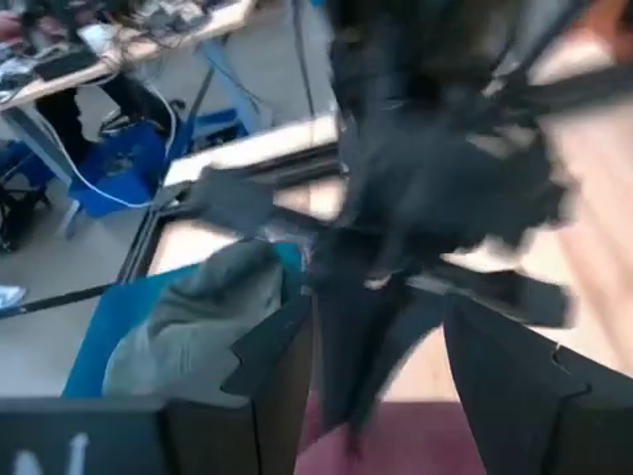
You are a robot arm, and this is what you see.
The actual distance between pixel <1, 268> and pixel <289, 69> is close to 2.17 m.
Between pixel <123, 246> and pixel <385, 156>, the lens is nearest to pixel <385, 156>.
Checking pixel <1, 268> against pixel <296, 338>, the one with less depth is pixel <296, 338>.
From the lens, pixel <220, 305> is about 0.40 m away.
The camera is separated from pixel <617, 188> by 0.44 m.
